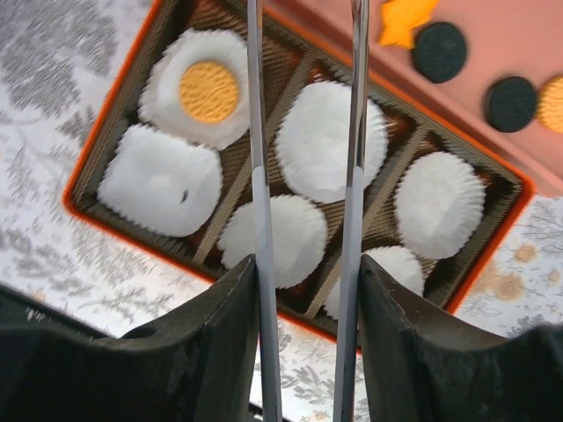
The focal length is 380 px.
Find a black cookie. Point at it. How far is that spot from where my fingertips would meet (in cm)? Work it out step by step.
Where the fingertips would meet: pixel (308, 262), depth ≈ 14.9 cm
Black cookie: pixel (440, 52), depth ≈ 30.3 cm
Forward = object depth - fingertip depth = 30.3 - 14.9 = 15.4 cm
Right of the fingertips ≈ 10.5 cm
Down from the fingertips ≈ -14.9 cm
Distance = √(forward² + right² + down²) = √(15.4² + 10.5² + (-14.9)²) = 23.9 cm
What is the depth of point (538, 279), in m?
0.39
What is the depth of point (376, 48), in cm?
29.1
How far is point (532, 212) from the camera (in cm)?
37.6
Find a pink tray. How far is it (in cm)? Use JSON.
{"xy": [536, 40], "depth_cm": 32.2}
